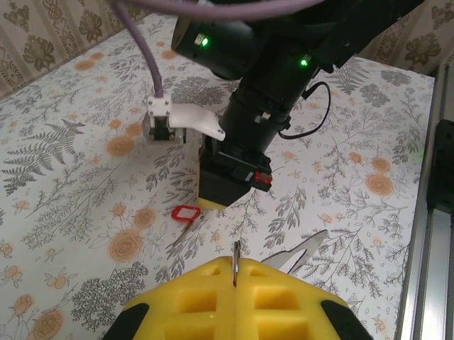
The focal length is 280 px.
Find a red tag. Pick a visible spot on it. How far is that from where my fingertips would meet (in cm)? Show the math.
Where the fingertips would meet: pixel (234, 271), depth: about 9.4 cm
Red tag: pixel (177, 210), depth: about 35.8 cm
Ahead = object depth - fingertip depth = 35.8 - 9.4 = 26.4 cm
Right of the fingertips: about -6.9 cm
Down from the fingertips: about 1.8 cm
Straight-line distance = sqrt(ahead^2 + right^2 + down^2) = sqrt(26.4^2 + (-6.9)^2 + 1.8^2) = 27.3 cm
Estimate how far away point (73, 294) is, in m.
0.303
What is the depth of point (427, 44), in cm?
59.6
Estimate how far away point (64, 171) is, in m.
0.407
